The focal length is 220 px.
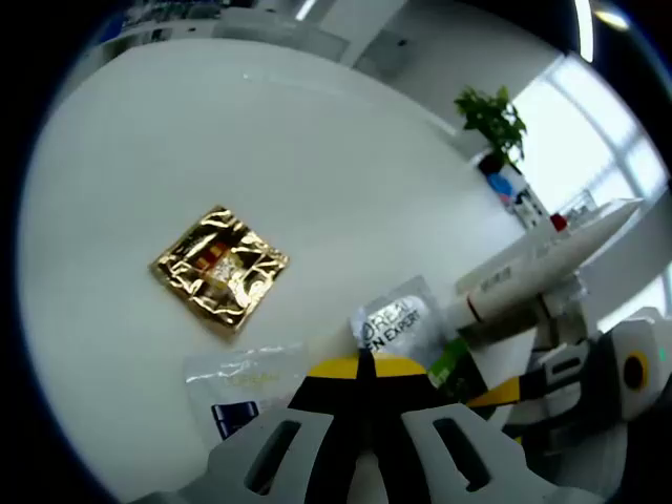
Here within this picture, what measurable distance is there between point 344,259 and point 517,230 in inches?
28.12

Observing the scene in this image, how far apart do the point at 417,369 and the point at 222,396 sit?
0.091 m

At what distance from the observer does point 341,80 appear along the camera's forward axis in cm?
47.9

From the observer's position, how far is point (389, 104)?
0.549m

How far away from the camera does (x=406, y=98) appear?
91.1cm

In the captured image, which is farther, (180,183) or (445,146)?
(445,146)

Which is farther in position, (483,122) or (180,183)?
(483,122)

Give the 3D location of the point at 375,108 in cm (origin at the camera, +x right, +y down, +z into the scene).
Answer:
(4.0, -34.8, 43.3)

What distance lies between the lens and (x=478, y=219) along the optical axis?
0.377 m

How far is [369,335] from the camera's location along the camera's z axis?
130mm

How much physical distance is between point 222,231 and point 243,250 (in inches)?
0.74

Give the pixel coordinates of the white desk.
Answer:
[315,137]

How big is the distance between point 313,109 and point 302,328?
0.985ft

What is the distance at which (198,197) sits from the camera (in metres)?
0.117

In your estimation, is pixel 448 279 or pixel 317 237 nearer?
pixel 317 237

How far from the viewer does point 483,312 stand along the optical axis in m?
0.148

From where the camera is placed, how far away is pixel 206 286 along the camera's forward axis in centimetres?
9.7

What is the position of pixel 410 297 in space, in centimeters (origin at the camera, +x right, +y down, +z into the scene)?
(3.9, 2.9, 16.3)

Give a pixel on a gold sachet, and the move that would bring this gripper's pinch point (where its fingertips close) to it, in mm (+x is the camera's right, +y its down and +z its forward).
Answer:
[219, 270], offset (-73, -44, -19)
